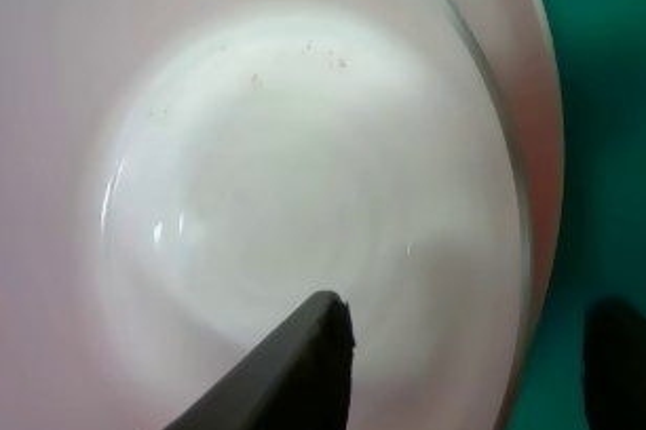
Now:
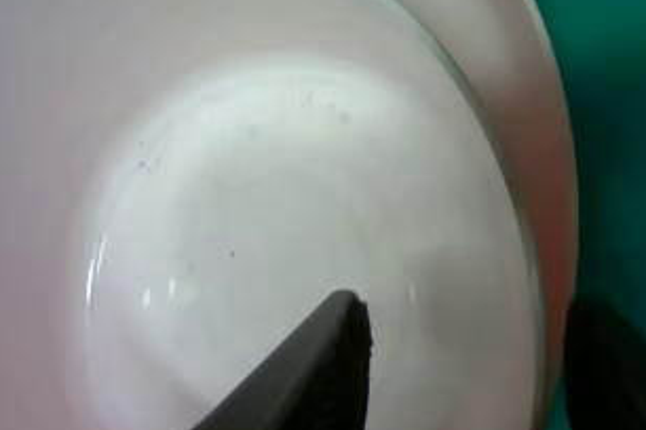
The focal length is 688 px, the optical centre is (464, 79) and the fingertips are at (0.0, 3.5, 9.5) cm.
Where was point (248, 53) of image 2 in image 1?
[249, 6]
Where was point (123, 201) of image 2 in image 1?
[133, 148]
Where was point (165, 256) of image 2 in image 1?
[175, 203]
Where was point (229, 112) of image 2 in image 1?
[234, 61]
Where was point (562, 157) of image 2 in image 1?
[554, 128]
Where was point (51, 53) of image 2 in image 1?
[61, 6]
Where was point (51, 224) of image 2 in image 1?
[65, 170]
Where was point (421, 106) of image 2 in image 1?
[421, 58]
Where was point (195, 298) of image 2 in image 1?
[204, 240]
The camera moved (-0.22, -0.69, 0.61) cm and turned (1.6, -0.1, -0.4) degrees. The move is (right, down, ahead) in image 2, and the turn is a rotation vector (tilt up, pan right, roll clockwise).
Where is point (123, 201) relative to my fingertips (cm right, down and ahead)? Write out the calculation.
In image 1: (133, 148)
Lens distortion: small
Without the rotation = (133, 148) rotated by (-1.6, 0.1, 0.4) degrees = (133, 165)
Disparity in y = 165 − 201 = -36 px
Pixels from centre = 165 − 79 = 86 px
Depth = (focal length × move down − pixels from centre × move ahead) ÷ disparity = (688 × (-0.69) − 86 × 0.61) ÷ (-36) = (-474.72 − 52.46) ÷ (-36) = -527.18 ÷ (-36) = 14.6 cm
Right of the camera = (x − centre x) × depth ÷ focal length = (123 − 464) × 14.6 ÷ 688 = -7.2 cm
Down from the camera = (y − centre y) × depth ÷ focal length = (201 − 79) × 14.6 ÷ 688 = 2.6 cm
Offset = (right, down, depth) − fingertips = (-7.2, 2.6, 14.6) − (0.0, 3.5, 9.5) = (-7.2, -0.9, 5.1) cm
Is that point where the fingertips would close? no
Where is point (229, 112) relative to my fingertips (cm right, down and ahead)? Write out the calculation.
In image 1: (234, 61)
Lens distortion: small
Without the rotation = (234, 61) rotated by (-1.6, 0.1, 0.4) degrees = (235, 79)
Disparity in y = 79 − 112 = -33 px
Pixels from centre = 79 − 79 = 0 px
Depth = (focal length × move down − pixels from centre × move ahead) ÷ disparity = (688 × (-0.69) − 0 × 0.61) ÷ (-33) = (-474.72 − 0) ÷ (-33) = -474.72 ÷ (-33) = 14.4 cm
Right of the camera = (x − centre x) × depth ÷ focal length = (229 − 464) × 14.4 ÷ 688 = -4.9 cm
Down from the camera = (y − centre y) × depth ÷ focal length = (112 − 79) × 14.4 ÷ 688 = 0.7 cm
Offset = (right, down, depth) − fingertips = (-4.9, 0.7, 14.4) − (0.0, 3.5, 9.5) = (-4.9, -2.8, 4.9) cm
Is that point where the fingertips would close? no
